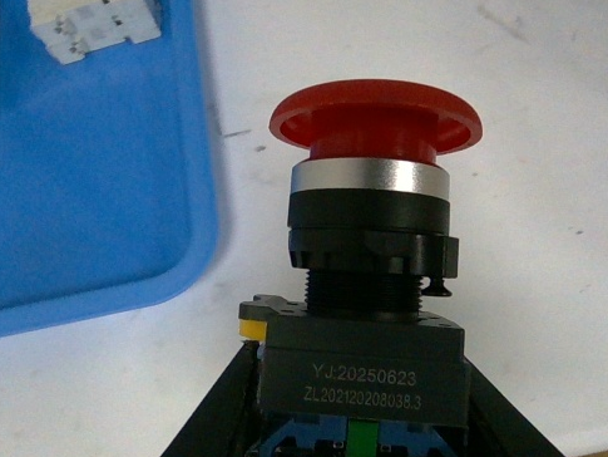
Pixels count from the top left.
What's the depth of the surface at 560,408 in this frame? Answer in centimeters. It's 23.1 centimeters away.
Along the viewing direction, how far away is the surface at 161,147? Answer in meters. The surface at 161,147 sits about 0.311 meters away.
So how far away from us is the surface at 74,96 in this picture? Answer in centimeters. The surface at 74,96 sits about 33.5 centimeters away.
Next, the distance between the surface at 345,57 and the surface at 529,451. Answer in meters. 0.297 meters
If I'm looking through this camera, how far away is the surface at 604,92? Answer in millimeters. The surface at 604,92 sits about 300 millimeters away.
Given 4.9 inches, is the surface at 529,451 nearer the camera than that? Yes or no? Yes.
